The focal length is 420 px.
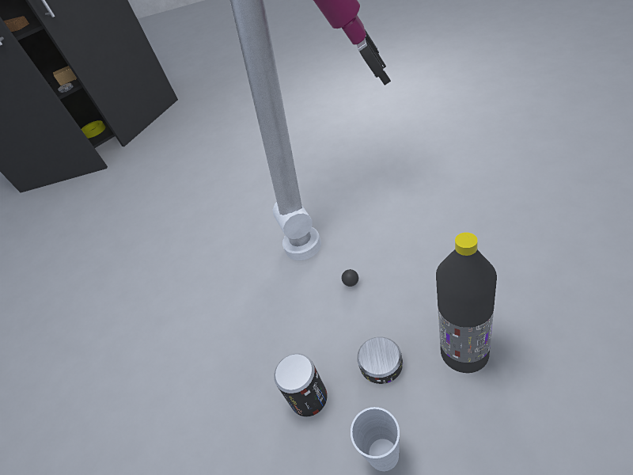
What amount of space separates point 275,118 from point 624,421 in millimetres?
788

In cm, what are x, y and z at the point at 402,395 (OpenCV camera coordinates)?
(15.8, 29.0, 76.8)

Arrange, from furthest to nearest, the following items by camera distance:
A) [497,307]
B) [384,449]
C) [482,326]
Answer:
[497,307]
[384,449]
[482,326]

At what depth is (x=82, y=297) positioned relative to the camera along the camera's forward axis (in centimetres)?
117.0

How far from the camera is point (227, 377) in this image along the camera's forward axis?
0.882 meters

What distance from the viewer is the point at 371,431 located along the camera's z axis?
2.294 feet

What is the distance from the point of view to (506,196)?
3.454 ft

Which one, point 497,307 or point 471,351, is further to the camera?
point 497,307

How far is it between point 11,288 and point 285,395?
104.1 cm

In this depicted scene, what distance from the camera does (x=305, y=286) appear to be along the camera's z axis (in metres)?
1.005

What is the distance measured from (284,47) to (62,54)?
1040 mm

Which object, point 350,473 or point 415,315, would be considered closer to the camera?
point 350,473

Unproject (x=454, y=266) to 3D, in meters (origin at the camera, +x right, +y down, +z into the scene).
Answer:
(0.200, 0.042, 0.606)

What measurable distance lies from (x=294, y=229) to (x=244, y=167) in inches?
20.97

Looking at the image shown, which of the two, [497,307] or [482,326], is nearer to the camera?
[482,326]

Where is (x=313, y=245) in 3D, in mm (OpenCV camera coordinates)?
(-7, 19, 1049)

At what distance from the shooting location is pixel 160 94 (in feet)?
6.229

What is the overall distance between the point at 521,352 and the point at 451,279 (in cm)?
28.3

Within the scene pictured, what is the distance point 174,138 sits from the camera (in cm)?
172.0

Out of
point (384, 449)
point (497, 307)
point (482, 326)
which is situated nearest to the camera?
point (482, 326)

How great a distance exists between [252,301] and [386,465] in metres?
0.488

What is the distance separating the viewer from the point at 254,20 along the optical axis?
0.703 m

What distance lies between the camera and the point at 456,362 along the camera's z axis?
29.73 inches
